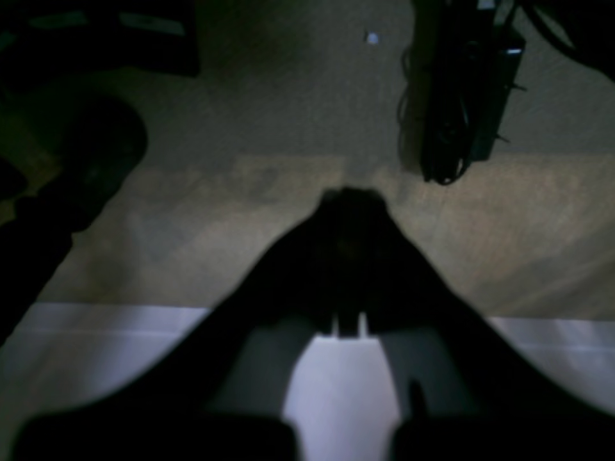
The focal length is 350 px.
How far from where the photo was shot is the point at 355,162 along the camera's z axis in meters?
0.66

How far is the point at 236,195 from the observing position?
0.75 metres

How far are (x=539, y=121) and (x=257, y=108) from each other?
0.48 metres

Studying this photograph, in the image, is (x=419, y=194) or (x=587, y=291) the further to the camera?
(x=587, y=291)

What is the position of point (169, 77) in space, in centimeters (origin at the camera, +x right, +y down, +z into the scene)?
(-22.6, -25.2, 60.2)

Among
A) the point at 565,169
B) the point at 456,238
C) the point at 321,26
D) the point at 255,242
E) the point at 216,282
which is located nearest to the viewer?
the point at 321,26

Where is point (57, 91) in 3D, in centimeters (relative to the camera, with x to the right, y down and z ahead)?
(-43.1, -24.1, 65.0)

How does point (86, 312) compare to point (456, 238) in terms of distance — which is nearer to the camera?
point (456, 238)

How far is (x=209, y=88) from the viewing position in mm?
606

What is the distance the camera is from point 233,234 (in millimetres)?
824

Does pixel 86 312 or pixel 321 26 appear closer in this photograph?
pixel 321 26

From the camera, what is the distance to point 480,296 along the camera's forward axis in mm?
852

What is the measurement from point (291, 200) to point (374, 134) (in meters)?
0.22

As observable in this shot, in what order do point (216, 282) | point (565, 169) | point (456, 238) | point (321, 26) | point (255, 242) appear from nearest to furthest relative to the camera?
point (321, 26) < point (565, 169) < point (456, 238) < point (255, 242) < point (216, 282)

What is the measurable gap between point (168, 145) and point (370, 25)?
42.3 centimetres

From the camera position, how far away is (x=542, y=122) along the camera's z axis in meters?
0.55

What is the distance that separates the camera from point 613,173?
590 millimetres

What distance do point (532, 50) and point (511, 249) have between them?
42.4cm

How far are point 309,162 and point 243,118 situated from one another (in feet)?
0.46

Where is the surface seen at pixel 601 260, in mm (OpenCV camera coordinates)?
(673, 68, 726)

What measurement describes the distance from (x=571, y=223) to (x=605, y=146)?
176mm

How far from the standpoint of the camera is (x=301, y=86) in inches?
22.77

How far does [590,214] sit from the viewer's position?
0.65 m
